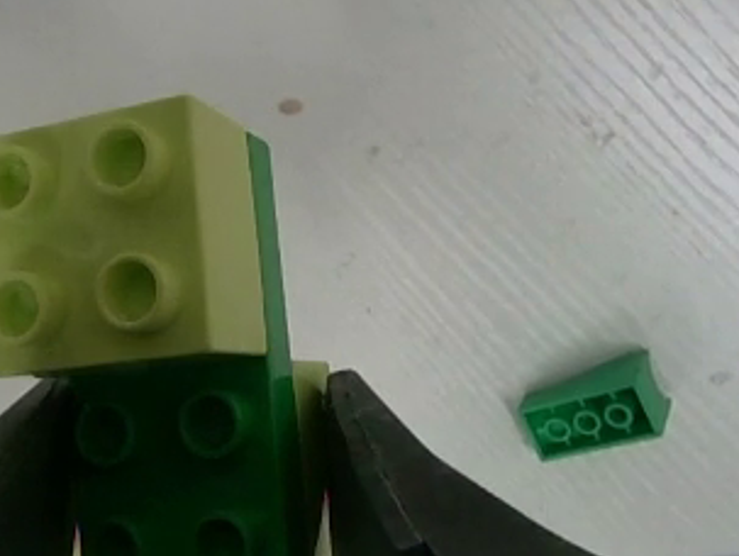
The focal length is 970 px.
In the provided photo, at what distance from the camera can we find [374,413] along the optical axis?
0.123 metres

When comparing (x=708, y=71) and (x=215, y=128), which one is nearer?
(x=215, y=128)

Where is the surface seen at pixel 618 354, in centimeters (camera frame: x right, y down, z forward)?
(6.3, 2.0, 25.7)

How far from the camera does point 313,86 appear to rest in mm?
247

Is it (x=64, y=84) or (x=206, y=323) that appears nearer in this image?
(x=206, y=323)

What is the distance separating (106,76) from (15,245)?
0.144 metres

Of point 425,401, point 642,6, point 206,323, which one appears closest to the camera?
point 206,323

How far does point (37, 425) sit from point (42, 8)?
165 millimetres

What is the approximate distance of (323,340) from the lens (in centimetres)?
26.1

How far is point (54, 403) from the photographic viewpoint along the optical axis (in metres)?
0.124

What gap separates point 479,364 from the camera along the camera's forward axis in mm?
260

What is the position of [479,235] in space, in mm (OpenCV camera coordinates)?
(27, -11, 253)

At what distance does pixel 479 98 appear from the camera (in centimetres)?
24.6

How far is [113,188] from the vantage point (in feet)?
0.366

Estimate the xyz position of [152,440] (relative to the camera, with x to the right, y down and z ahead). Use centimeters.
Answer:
(-2.9, 2.2, 12.8)

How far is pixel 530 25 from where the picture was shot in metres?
0.241

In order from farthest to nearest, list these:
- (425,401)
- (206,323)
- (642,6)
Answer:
(425,401) > (642,6) > (206,323)

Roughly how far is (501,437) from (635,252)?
2.34 inches

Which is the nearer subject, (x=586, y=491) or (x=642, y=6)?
(x=642, y=6)

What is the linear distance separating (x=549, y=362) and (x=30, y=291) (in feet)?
0.557

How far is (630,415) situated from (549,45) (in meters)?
0.092

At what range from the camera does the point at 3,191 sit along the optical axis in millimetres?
118

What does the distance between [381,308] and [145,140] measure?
152 mm
